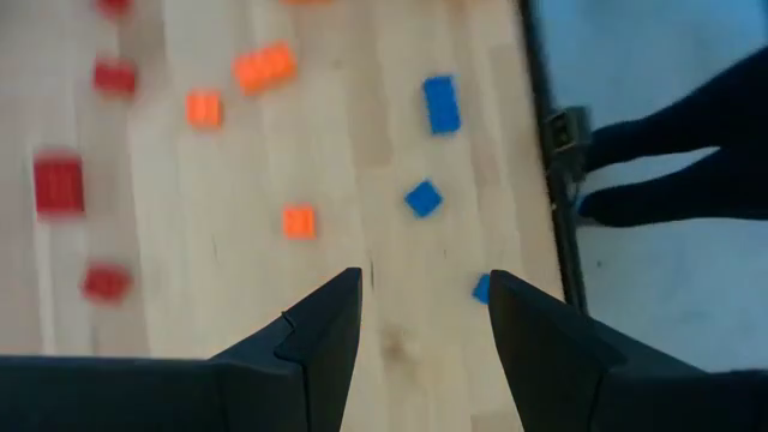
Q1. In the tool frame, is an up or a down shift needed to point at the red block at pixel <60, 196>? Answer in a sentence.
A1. To aim directly at the red block at pixel <60, 196>, the end effector must shift, in its own frame, down.

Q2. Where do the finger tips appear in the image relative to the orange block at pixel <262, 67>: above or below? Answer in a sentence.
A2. In the image, the finger tips are below the orange block at pixel <262, 67>.

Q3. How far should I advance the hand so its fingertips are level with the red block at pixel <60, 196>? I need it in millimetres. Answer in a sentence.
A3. In the pointing direction, the distance still to close between the jaws and the red block at pixel <60, 196> is 267 mm.

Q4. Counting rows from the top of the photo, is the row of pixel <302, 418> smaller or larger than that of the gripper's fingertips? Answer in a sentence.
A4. The row number is larger for pixel <302, 418>.

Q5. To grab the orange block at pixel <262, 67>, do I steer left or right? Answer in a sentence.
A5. The side of the gripper that the orange block at pixel <262, 67> is on is the left.

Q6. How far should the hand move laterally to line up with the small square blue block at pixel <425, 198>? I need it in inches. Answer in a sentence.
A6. Lining my fingers up with the small square blue block at pixel <425, 198> takes a sideways move of 1.2 in to the right.

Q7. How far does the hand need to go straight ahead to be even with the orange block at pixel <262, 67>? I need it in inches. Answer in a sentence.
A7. Measured along the approach axis, the fingertips are short of the orange block at pixel <262, 67> by 14.2 in.

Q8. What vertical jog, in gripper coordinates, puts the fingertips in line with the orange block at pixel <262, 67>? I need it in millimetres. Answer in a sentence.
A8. The TCP, moving up or down in the gripper's own frame to center on the orange block at pixel <262, 67>, needs to go 68 mm up.

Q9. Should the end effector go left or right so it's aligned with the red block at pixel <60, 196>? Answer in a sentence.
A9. To center on the red block at pixel <60, 196>, the arm must translate left.

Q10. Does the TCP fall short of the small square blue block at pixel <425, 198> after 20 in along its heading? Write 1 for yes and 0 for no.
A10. 0

